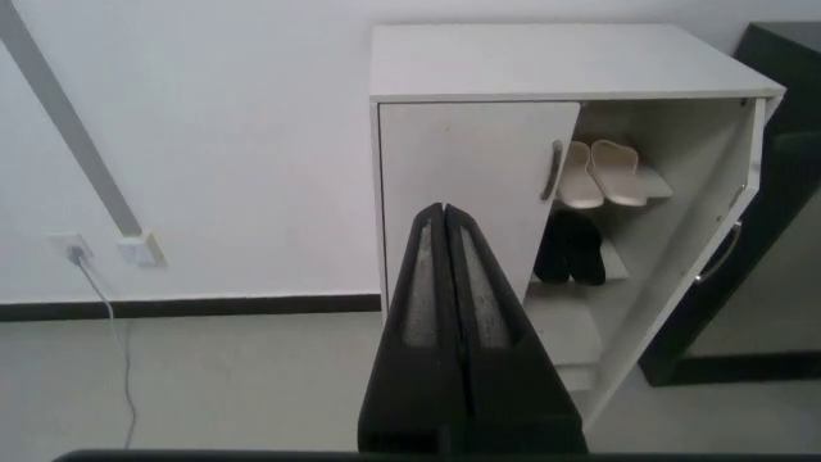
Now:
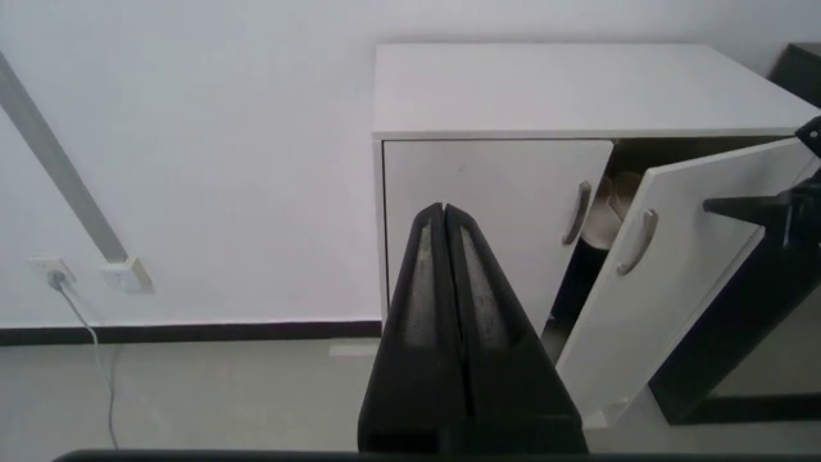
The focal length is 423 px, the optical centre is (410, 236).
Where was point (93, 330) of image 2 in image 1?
[109, 305]
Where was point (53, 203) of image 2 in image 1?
[75, 179]
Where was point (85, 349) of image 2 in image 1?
[102, 324]
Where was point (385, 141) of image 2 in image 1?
[381, 104]
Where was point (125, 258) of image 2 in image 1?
[139, 232]
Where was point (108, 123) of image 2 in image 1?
[127, 102]
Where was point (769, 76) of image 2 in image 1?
[731, 53]
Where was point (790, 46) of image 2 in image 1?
[751, 26]
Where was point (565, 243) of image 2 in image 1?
[541, 199]
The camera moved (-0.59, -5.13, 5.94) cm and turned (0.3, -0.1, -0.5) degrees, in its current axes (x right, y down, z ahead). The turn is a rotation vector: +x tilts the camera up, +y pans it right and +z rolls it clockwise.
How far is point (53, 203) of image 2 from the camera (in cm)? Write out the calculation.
Same point in image 1: (75, 179)
Lens distortion: small
With the camera's turn undone = (75, 179) rotated by (-0.3, 0.1, 0.5) degrees = (77, 178)
Shift in y = 178 - 203 = -25 px
Pixels from centre = 178 - 236 = -58 px
Depth = (focal length · move down - pixels from centre · move ahead) / shift = (423 · (-5.13) - (-58) · 5.94) / (-25) = (-2169.99 - (-344.52)) / (-25) = -1825.47 / (-25) = 73.0 cm
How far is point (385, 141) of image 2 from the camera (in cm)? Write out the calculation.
Same point in image 1: (381, 104)
Lens distortion: small
With the camera's turn undone = (381, 104) rotated by (-0.3, 0.1, 0.5) degrees = (383, 106)
Shift in y = 106 - 141 = -35 px
Pixels from centre = 106 - 236 = -130 px
Depth = (focal length · move down - pixels from centre · move ahead) / shift = (423 · (-5.13) - (-130) · 5.94) / (-35) = (-2169.99 - (-772.2)) / (-35) = -1397.79 / (-35) = 39.9 cm
